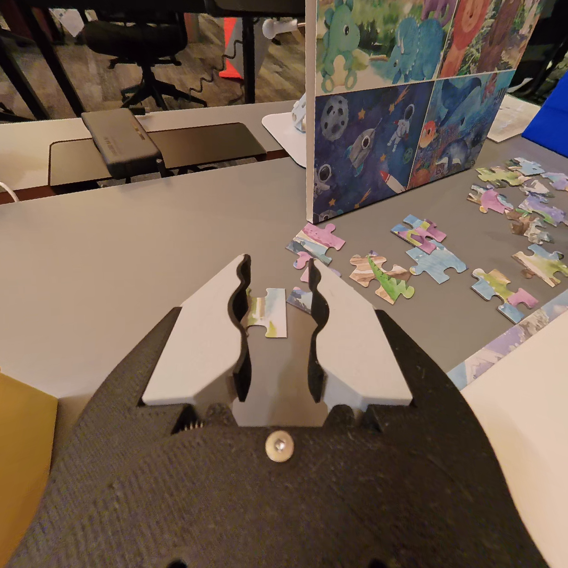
**Question:** Need depth of the surface at <359, 213> from the camera. Answer in mm.
**Answer:** 279mm

**Question:** Estimate the distance between the camera and the grey table at <123, 276>. Answer in mm.
**Answer:** 202mm

**Question:** From this vantage point, how far off is the surface at <428, 204> (mm)?
**Answer:** 301mm

**Question:** From where this photo was taken, how far away is the surface at <128, 32> (mm)?
**Answer:** 1295mm

